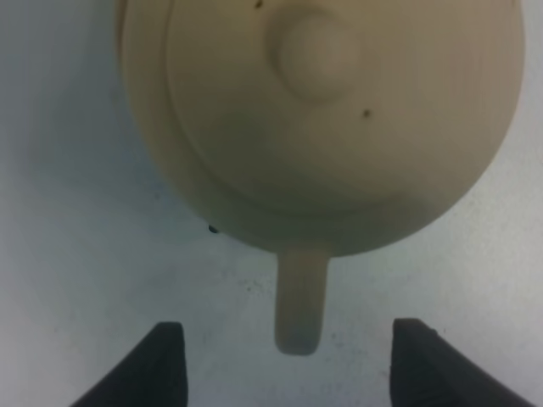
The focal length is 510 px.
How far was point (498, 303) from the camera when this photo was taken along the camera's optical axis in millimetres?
210

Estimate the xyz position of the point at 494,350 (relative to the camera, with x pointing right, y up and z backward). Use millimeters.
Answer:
(93, -62, -217)

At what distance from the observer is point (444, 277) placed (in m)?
0.207

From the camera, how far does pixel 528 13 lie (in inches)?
7.08

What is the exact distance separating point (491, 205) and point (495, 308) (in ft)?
0.146

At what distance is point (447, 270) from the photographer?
0.206 metres

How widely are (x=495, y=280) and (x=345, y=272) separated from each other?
5.9 cm

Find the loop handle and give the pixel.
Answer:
(299, 301)

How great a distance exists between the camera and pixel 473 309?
0.694 feet

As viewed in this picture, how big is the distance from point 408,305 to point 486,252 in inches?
1.45

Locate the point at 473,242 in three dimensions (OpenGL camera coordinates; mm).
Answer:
(78, -16, -202)

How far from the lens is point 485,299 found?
0.209 m

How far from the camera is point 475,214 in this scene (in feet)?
0.650

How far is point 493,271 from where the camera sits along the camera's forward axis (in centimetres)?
20.5

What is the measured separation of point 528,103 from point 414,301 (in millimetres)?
86

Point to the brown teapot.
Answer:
(323,119)
